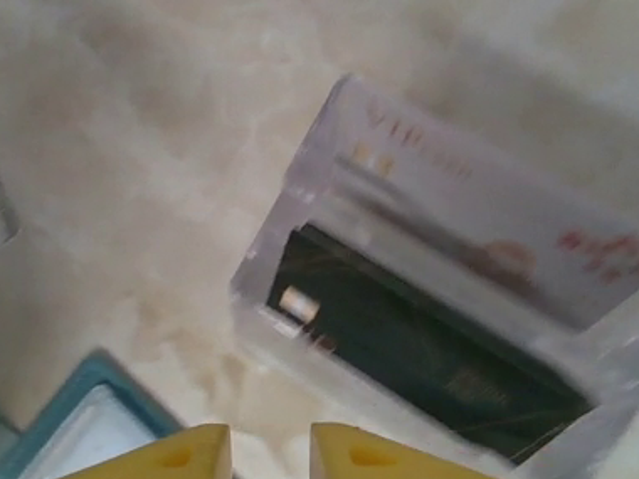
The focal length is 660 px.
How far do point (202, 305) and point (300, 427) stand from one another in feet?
0.175

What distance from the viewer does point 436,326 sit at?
6.81 inches

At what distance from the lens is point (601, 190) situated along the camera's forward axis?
0.221m

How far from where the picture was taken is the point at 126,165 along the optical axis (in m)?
0.243

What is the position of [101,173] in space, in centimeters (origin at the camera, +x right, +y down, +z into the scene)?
(-8.2, -2.5, 24.4)

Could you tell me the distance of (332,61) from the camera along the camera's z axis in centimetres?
23.8

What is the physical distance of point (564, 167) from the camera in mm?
223

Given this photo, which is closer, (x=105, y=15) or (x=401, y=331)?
(x=401, y=331)

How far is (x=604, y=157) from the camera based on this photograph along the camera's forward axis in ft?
0.729

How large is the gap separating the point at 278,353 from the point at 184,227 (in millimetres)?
56

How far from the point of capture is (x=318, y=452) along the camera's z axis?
82mm

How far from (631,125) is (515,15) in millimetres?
54

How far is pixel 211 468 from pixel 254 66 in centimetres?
18.9

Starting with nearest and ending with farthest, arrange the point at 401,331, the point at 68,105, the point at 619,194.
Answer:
1. the point at 401,331
2. the point at 619,194
3. the point at 68,105

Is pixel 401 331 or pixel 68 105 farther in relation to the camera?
pixel 68 105

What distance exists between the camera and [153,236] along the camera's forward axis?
0.782ft

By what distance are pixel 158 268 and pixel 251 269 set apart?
1.42 inches

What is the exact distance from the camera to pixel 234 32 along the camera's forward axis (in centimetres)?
24.4

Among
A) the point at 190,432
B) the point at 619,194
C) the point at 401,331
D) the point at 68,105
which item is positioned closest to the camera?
the point at 190,432

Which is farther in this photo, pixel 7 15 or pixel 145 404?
pixel 7 15

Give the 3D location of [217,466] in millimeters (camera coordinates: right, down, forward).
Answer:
(-12, 27, 78)

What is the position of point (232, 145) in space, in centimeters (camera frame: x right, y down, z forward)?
(-3.2, -3.4, 23.9)

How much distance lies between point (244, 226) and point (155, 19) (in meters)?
0.090
